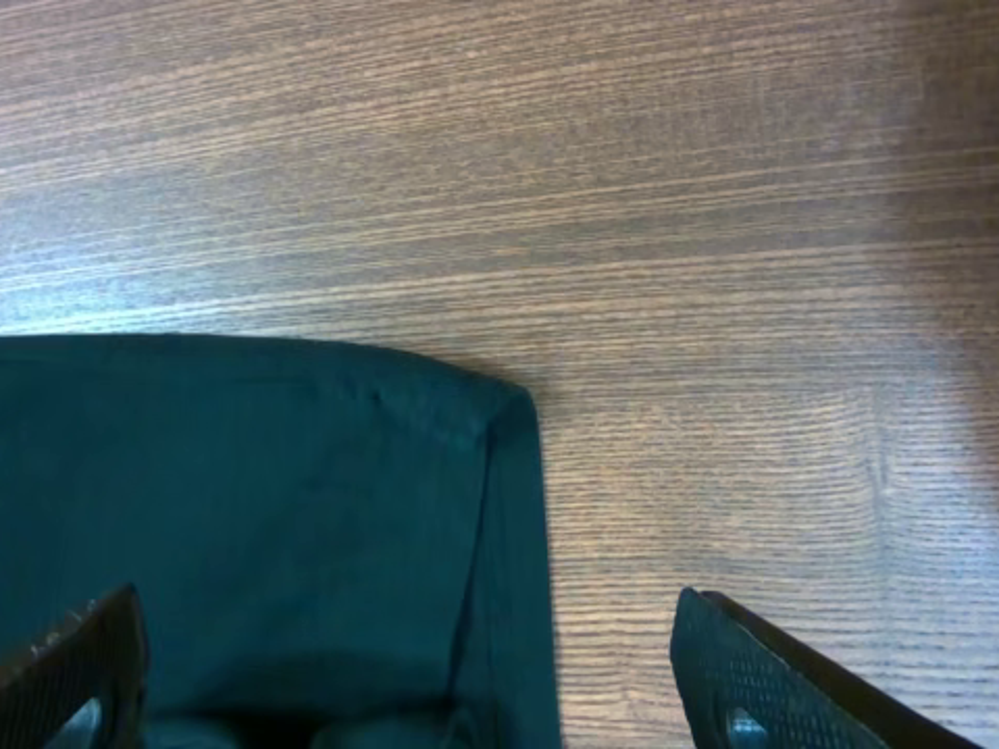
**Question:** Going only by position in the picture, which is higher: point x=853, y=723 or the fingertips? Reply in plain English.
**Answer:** The fingertips are higher in the picture.

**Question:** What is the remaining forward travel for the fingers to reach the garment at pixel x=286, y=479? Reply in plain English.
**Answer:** The garment at pixel x=286, y=479 is 12.6 centimetres ahead.

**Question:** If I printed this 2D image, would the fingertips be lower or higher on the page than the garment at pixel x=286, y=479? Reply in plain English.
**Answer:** The fingertips are lower in the 2D image.

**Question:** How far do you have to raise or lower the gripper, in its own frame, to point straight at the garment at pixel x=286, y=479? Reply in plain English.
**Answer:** Go 6.0 centimetres down.

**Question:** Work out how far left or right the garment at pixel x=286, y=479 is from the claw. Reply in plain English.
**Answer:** I'd say 4.9 centimetres to the left.

